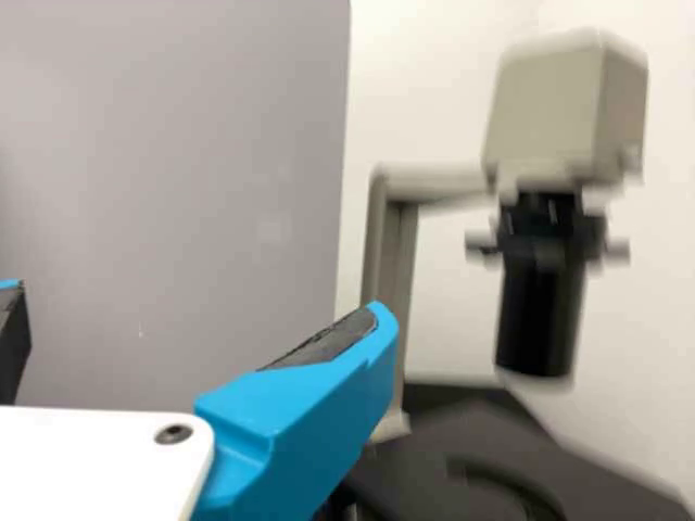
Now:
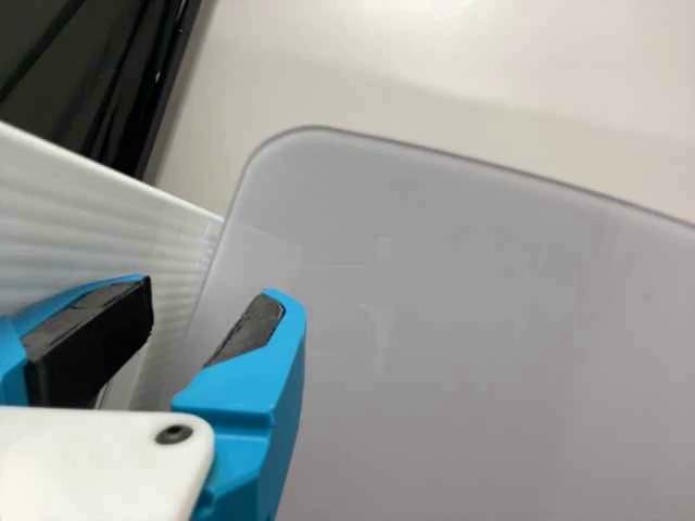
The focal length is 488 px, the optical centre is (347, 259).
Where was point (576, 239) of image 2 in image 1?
out of view
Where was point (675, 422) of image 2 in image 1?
[307, 69]
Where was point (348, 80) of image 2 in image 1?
out of view
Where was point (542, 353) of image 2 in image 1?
[215, 45]
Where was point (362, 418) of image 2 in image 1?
[107, 127]
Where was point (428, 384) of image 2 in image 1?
[146, 89]
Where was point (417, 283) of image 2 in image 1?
[117, 16]
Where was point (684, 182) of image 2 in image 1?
out of view
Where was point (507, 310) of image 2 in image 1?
[185, 20]
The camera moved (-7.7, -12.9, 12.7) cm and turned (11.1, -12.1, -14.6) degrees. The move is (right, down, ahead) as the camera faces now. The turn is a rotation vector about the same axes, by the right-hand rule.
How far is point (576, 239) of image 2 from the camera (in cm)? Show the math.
In image 1: out of view, so can't triangulate
Depth by eye ≈ 23.2 cm
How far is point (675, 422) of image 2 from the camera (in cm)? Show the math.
In image 1: (307, 69)
Lens distortion: small
Without the rotation = (307, 69) rotated by (-11.1, 12.1, 14.6) degrees = (445, 178)
Disparity in y = 178 - 422 = -244 px
Pixels from centre = 178 - 259 = -81 px
Depth = (focal length × move down - pixels from centre × move ahead) / disparity = (488 × (-12.9) - (-81) × 12.7) / (-244) = (-6295.2 - (-1028.7)) / (-244) = -5266.5 / (-244) = 21.6 cm
